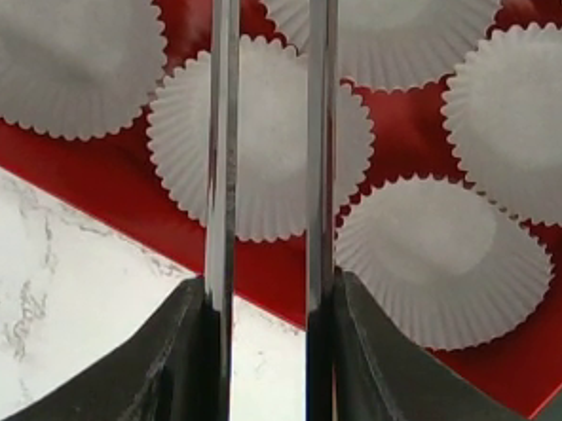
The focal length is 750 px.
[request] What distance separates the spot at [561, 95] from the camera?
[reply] 24.7 cm
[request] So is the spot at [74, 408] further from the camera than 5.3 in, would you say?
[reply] No
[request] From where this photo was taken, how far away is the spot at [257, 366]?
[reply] 32.6 cm
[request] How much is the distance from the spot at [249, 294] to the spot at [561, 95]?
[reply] 12.2 cm
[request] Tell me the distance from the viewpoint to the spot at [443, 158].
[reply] 26.2 cm
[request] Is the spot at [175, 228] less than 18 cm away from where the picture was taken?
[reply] No
